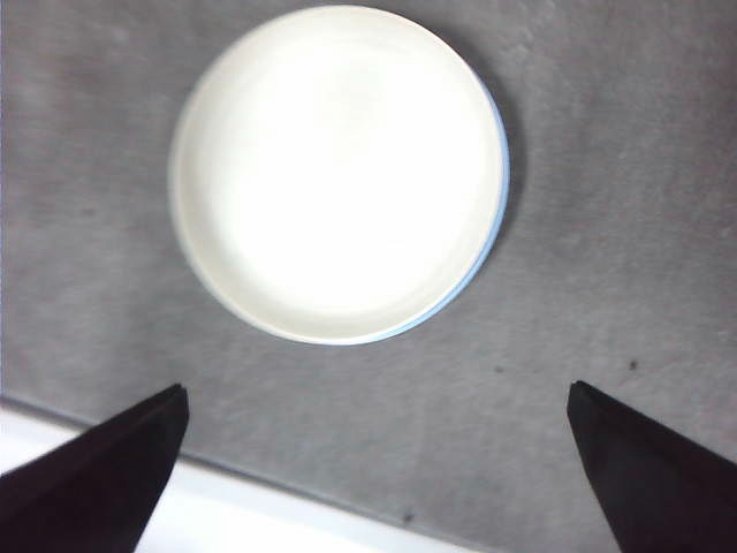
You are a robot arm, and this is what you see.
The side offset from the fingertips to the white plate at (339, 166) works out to 26 mm left.
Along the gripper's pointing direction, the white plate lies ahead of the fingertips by 242 mm.
